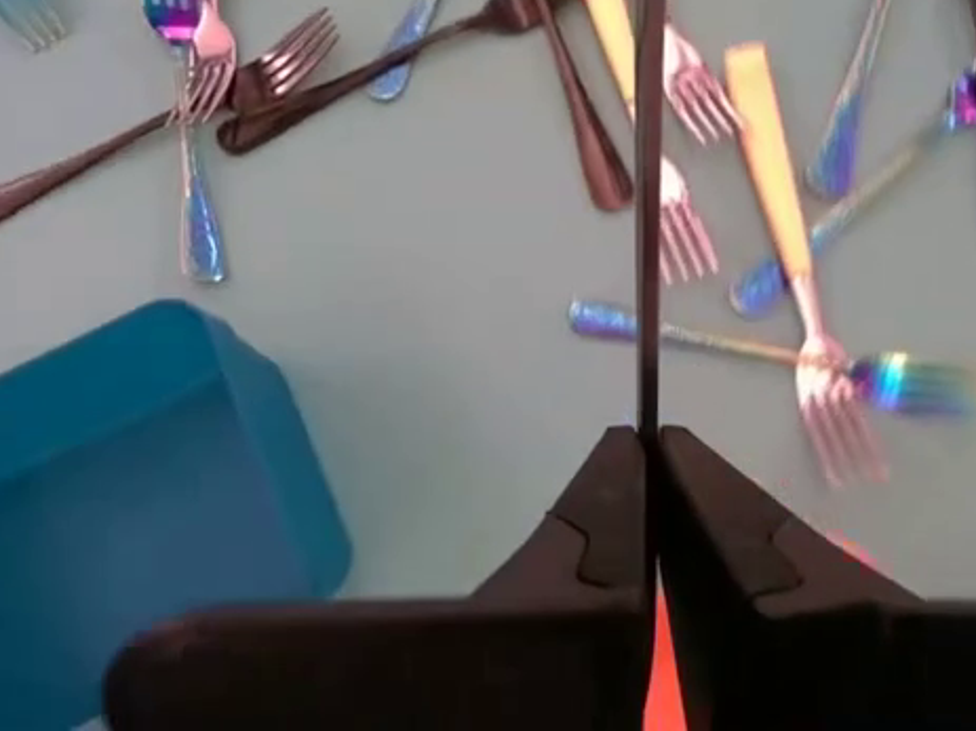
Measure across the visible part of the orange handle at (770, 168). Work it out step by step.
Physical size ≈ 11.4 cm
Edge pixels: (741, 44), (796, 276)
Apparent size = √((796 − 741)² + (276 − 44)²) = 238 px
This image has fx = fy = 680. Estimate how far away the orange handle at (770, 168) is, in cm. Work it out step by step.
Distance = focal length × physical size / apparent size = 680 × 11.4 / 238 = 32.6 cm
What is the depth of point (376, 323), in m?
0.311
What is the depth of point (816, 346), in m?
0.301
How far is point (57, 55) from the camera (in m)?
0.340
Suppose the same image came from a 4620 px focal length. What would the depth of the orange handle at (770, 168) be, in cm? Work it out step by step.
Distance = focal length × physical size / apparent size = 4620 × 11.4 / 238 = 221.3 cm
